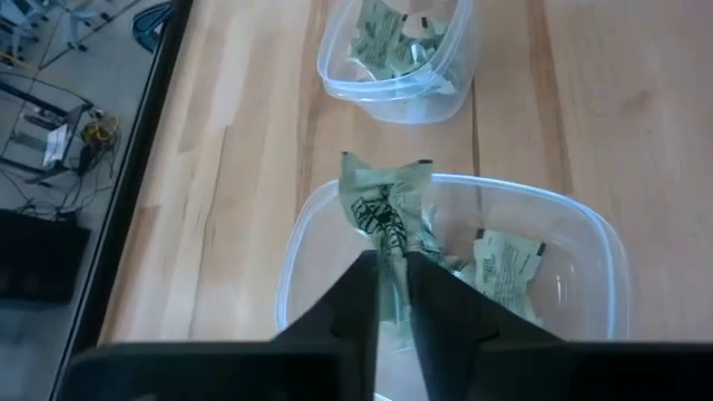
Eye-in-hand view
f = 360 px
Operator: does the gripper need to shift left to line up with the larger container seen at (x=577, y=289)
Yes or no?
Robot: No
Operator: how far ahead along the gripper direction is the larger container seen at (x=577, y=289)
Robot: 1.6 in
